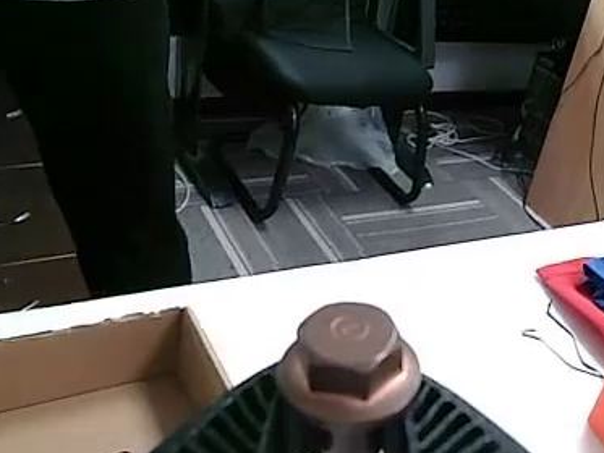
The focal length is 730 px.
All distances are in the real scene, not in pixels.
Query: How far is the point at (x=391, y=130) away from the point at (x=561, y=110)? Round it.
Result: 0.5 m
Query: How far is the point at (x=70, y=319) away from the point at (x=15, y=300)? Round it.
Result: 0.9 m
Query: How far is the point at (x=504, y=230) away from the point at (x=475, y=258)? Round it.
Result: 1.3 m
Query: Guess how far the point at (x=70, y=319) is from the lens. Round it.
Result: 0.5 m
